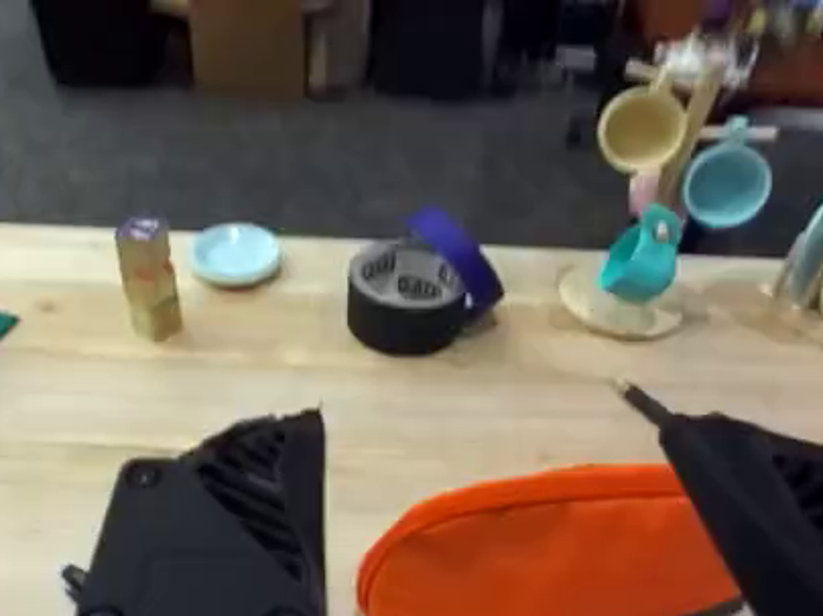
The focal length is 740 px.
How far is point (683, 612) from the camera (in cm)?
38.8
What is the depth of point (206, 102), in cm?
302.8
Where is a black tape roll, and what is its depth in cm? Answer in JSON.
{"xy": [403, 283], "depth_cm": 62.6}
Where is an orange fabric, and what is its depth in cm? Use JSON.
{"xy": [570, 549], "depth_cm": 36.0}
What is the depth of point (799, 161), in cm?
261.1
